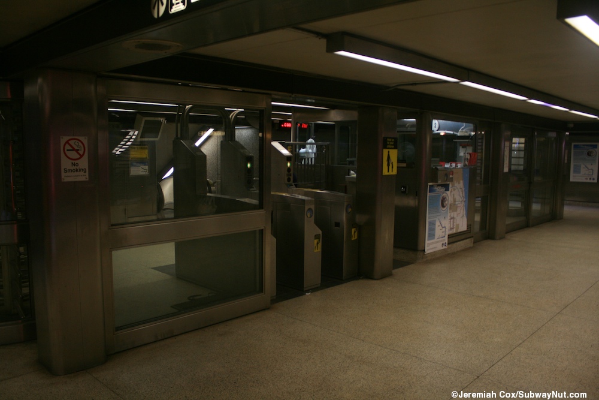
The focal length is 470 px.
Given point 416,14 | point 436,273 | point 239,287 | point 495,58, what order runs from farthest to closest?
point 436,273, point 239,287, point 495,58, point 416,14

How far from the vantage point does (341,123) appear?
406 inches

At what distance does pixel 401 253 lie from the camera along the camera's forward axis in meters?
7.25

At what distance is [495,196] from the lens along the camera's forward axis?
29.4 feet

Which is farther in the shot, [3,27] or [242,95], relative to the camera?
[242,95]

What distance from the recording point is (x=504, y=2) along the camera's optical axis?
2533 mm

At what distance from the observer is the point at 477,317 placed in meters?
4.73

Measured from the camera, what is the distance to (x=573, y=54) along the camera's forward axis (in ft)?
12.5

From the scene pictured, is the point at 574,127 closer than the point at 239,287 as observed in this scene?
No

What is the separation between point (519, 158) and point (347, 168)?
13.8 feet

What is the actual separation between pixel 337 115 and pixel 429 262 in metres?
2.83

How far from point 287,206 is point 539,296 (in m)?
3.12

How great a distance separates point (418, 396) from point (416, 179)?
168 inches

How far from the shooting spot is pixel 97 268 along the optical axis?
11.6 feet

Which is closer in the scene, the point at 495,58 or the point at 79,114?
the point at 79,114

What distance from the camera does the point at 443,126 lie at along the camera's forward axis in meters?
8.50

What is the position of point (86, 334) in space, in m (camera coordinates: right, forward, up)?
(-1.60, 3.52, -1.01)

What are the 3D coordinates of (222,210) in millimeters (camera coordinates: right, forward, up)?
(-767, 4680, -107)

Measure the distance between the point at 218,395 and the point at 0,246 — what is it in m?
2.56

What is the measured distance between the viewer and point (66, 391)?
10.5ft

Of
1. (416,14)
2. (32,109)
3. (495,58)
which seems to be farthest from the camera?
(495,58)

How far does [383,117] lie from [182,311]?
3389 mm

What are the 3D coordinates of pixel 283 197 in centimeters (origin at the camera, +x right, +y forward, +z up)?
(-20, 578, 3)
